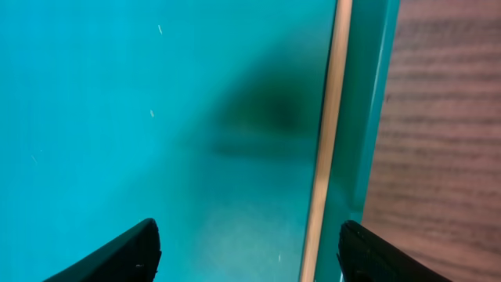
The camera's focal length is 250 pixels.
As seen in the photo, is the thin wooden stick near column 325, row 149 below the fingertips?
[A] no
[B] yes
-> [A] no
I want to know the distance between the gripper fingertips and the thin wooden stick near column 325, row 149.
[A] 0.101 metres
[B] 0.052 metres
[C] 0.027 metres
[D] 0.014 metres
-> [B] 0.052 metres
